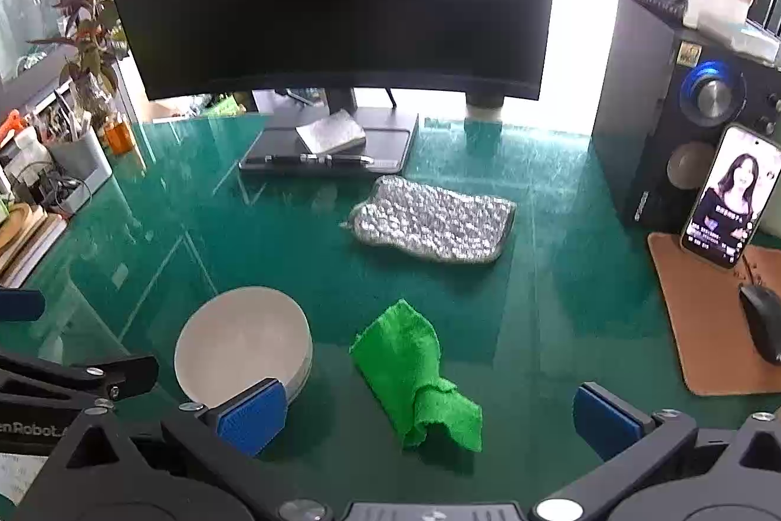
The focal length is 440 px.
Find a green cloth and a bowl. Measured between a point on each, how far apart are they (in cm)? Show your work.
Green cloth: at (414, 373), depth: about 32.9 cm
Bowl: at (240, 343), depth: about 33.3 cm
Difference across the image: about 14.3 cm
Depth difference = 33.3 - 32.9 = 0.4 cm
Straight-line distance = sqrt(difference across the image^2 + depth difference^2) = sqrt(14.3^2 + 0.4^2) = 14.3 cm
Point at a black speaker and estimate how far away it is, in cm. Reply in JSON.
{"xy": [689, 128], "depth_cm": 37.5}
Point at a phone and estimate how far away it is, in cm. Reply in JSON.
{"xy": [733, 196], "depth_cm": 38.0}
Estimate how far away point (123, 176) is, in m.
0.569
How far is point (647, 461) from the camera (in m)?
0.067
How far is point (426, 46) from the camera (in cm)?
43.1
